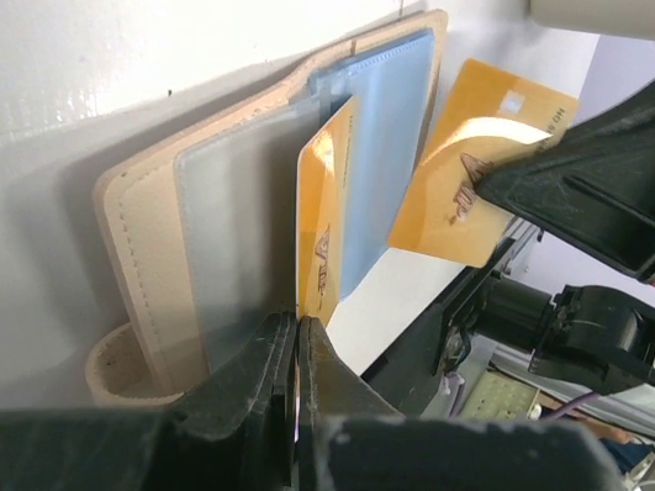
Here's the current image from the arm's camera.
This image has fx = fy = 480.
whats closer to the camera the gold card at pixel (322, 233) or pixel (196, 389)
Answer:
Pixel (196, 389).
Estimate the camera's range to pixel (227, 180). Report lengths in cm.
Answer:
12.3cm.
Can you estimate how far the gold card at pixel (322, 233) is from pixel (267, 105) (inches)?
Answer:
1.7in.
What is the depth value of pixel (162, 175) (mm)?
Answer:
103mm.
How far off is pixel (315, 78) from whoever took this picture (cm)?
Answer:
14.0cm.
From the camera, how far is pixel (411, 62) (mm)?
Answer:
175mm.
